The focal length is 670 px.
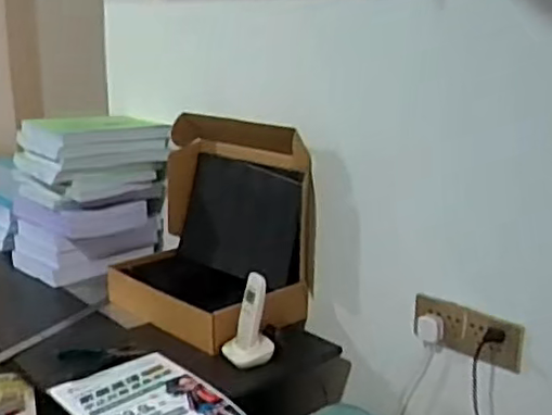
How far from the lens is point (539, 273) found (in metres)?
0.94

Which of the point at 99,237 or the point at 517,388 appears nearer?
the point at 517,388

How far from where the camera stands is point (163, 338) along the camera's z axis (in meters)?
1.37

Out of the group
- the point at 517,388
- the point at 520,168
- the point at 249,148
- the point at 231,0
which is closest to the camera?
the point at 520,168

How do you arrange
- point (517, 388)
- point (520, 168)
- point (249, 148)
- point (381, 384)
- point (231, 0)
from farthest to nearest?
point (231, 0) → point (249, 148) → point (381, 384) → point (517, 388) → point (520, 168)

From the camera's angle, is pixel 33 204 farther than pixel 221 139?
Yes

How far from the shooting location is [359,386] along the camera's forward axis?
1371 mm

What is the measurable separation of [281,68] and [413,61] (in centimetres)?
40.1

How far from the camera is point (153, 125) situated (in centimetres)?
170.3

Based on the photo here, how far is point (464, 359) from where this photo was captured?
1171 millimetres

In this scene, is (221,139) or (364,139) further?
(221,139)

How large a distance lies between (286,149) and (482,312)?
0.50 m

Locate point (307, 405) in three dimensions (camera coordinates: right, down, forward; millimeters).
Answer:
(60, 381, 1291)

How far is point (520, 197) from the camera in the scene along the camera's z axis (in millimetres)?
975

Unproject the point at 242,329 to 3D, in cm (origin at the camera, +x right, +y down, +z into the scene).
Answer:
(-6.2, 22.6, 124.1)

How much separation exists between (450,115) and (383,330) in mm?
437

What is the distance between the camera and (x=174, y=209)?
1656mm

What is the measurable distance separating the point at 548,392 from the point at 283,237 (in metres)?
0.58

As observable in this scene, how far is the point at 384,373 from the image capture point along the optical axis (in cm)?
131.4

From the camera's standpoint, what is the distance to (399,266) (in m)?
1.27

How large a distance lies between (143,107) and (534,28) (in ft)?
3.77

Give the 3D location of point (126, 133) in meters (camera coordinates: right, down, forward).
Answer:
(-0.381, -0.189, 1.698)

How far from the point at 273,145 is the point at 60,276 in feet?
2.14
